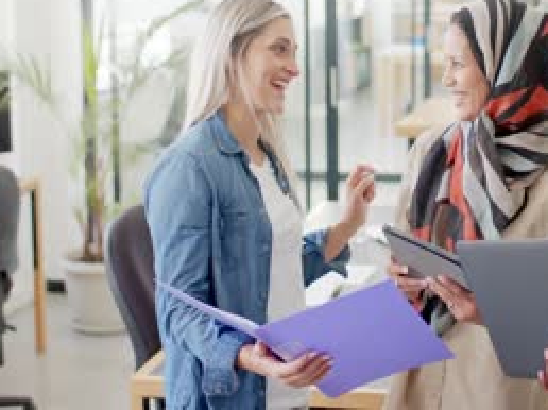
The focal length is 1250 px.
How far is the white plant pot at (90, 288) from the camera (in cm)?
549.2
